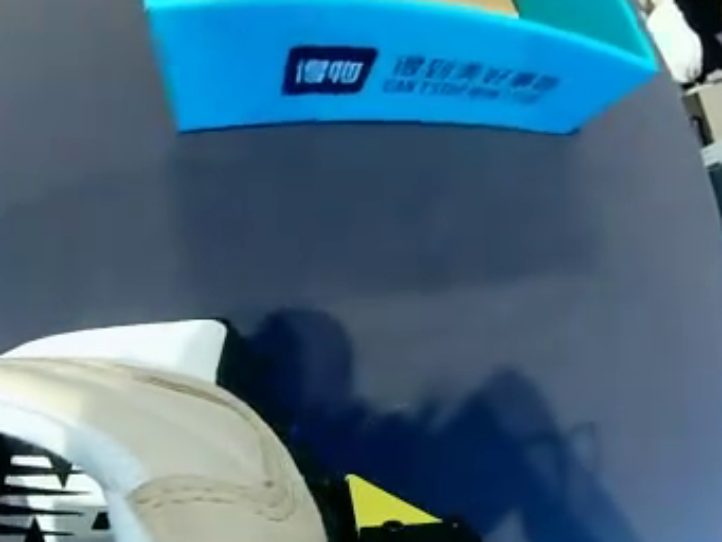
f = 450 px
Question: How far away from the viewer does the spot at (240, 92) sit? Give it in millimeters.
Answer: Close to 276 millimeters.

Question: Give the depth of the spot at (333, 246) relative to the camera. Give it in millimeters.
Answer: The spot at (333, 246) sits about 323 millimeters away.

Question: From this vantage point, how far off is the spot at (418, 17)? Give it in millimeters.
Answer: Maybe 227 millimeters.

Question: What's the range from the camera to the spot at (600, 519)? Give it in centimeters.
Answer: The depth is 34.4 centimeters.

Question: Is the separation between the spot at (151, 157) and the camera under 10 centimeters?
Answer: No.

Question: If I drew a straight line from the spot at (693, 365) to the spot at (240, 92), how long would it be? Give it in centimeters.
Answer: Roughly 54.4 centimeters in a straight line.

